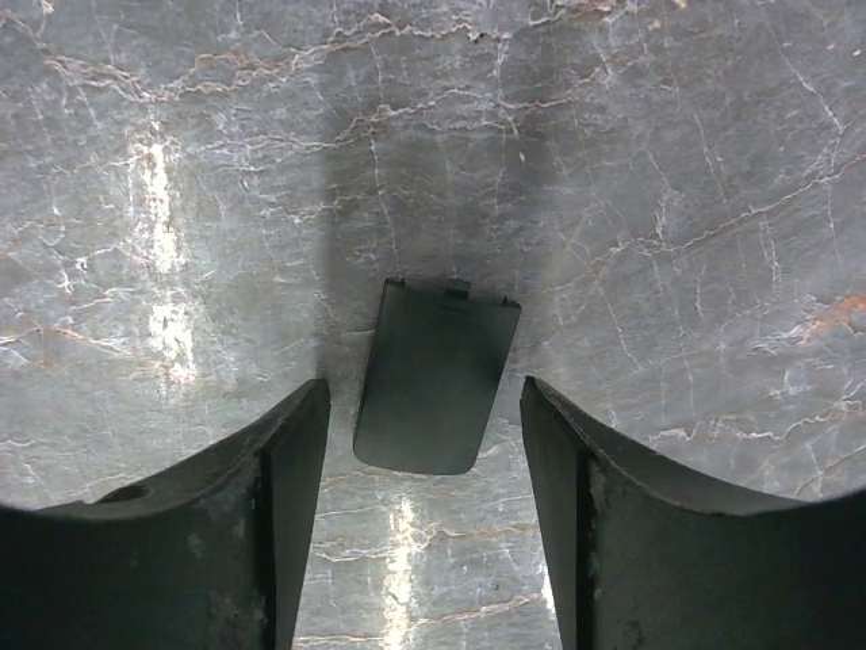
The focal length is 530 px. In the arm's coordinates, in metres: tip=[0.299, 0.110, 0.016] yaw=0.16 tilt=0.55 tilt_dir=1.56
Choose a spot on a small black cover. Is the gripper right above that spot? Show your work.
Small black cover: at (440, 344)
Where the gripper would land: (422, 388)
Gap right in the picture ≈ 0.005 m
Gap up in the picture ≈ 0.013 m
Picture right, in the arm's axes = (cos(yaw), sin(yaw)) = (cos(0.16), sin(0.16)) = (0.987, 0.159)
Picture up, in the arm's axes = (-sin(yaw), cos(yaw)) = (-0.159, 0.987)
Move = gap right * picture right + gap up * picture up = 0.005 * (0.987, 0.159) + 0.013 * (-0.159, 0.987) = (0.003, 0.014) m
Target = tip + move = (0.299, 0.110) + (0.003, 0.014) = (0.302, 0.124) m
Distance to move = sqrt(0.003^2 + 0.014^2) = 0.014 m
Lined up (within 0.02 m)? 0.014 < 0.02, so yes
